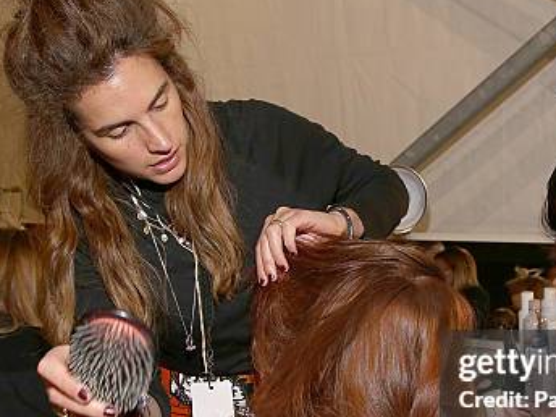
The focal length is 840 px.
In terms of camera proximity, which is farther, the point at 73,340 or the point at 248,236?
the point at 248,236

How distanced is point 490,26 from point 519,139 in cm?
39

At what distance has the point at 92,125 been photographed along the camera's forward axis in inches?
50.8

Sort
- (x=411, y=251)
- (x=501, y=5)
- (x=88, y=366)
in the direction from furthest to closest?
(x=501, y=5) > (x=411, y=251) > (x=88, y=366)

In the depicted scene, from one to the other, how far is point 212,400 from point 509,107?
1699mm

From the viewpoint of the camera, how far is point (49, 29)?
125 cm

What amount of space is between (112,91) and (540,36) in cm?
170

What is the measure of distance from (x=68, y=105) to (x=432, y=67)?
6.07 feet

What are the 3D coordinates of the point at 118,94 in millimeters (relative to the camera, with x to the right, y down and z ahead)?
(-230, -165, 1265)

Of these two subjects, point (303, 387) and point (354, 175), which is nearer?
point (303, 387)

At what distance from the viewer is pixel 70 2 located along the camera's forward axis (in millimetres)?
1247

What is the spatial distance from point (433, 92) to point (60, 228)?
179 centimetres

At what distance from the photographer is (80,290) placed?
1439 mm

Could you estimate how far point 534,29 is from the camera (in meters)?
2.70

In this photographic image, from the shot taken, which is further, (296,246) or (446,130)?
(446,130)

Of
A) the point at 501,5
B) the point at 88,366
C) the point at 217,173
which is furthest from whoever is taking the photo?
the point at 501,5

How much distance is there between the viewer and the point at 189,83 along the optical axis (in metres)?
1.42

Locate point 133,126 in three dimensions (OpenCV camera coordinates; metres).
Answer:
(-0.21, -0.12, 1.30)

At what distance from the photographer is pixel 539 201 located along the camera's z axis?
9.01 ft

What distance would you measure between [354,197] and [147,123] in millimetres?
396

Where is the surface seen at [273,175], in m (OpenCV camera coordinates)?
(-0.01, -0.06, 1.51)

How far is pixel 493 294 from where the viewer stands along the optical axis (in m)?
2.72

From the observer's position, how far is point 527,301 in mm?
2315
